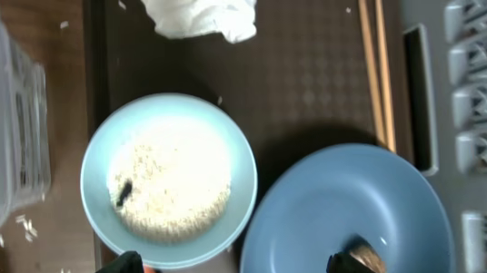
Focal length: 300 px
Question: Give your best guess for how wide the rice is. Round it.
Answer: Approx. 4 inches

